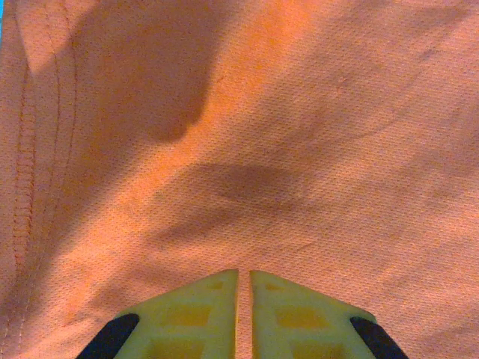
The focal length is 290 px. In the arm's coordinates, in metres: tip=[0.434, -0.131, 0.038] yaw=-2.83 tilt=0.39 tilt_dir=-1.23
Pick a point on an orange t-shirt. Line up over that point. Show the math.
Orange t-shirt: pixel (299, 149)
Spot straight below the gripper: (244, 258)
Error right in the image: about 0.021 m
Error up in the image: about 0.044 m
Image right, in the arm's axes = (cos(yaw), sin(yaw)) = (cos(-2.83), sin(-2.83)) = (-0.952, -0.307)
Image up, in the arm's axes = (-sin(yaw), cos(yaw)) = (0.307, -0.952)
Move = error right * image right + error up * image up = 0.021 * (-0.952, -0.307) + 0.044 * (0.307, -0.952) = (-0.006, -0.048) m
Goal = tip + move = (0.434, -0.131) + (-0.006, -0.048) = (0.428, -0.179) m
Length of the move = sqrt((-0.006)^2 + (-0.048)^2) = 0.048 m
Lined up to begin with (within 0.02 m)? 0.048 >= 0.02, so no
